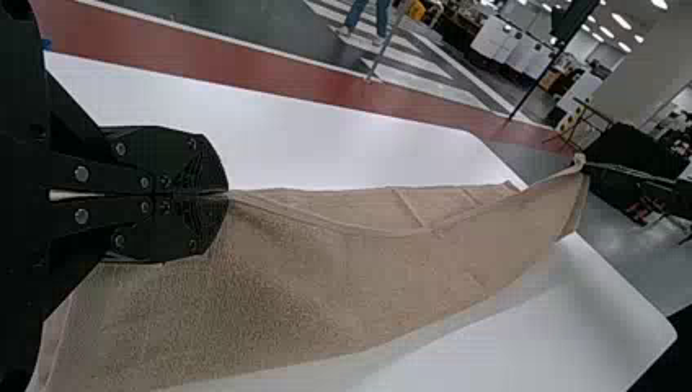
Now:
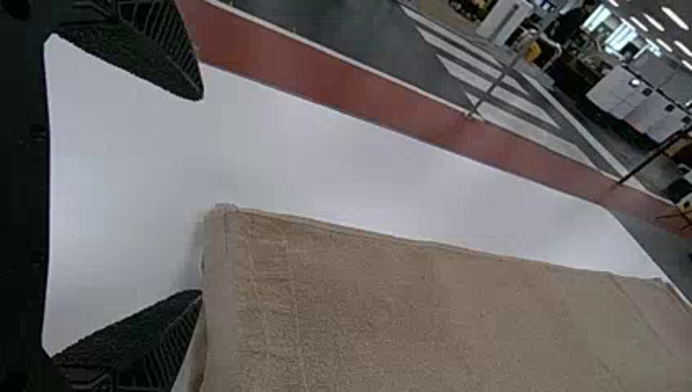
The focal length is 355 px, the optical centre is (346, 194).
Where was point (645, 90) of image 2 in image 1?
[517, 34]
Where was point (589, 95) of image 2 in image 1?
[473, 45]
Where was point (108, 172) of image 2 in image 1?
out of view
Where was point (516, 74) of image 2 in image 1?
[406, 34]
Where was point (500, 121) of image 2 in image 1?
[398, 80]
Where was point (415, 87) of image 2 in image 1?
[311, 59]
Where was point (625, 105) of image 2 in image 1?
[504, 50]
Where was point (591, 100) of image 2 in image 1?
[476, 50]
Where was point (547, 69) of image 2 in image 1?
[434, 26]
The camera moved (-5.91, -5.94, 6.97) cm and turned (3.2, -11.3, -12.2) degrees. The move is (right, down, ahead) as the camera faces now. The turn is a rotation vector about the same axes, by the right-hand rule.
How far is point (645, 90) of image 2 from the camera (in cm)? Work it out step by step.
Match in image 1: (517, 34)
Lens distortion: small
With the camera's turn undone = (517, 34) rotated by (-3.2, 11.3, 12.2) degrees = (641, 89)
Disparity in x = 641 − 645 = -4 px, too small to triangulate
Depth ≈ 688.3 cm
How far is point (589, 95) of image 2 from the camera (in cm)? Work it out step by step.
Match in image 1: (473, 45)
Lens distortion: small
With the camera's turn undone = (473, 45) rotated by (-3.2, 11.3, 12.2) degrees = (585, 94)
Disparity in x = 585 − 589 = -4 px, too small to triangulate
Depth ≈ 715.9 cm
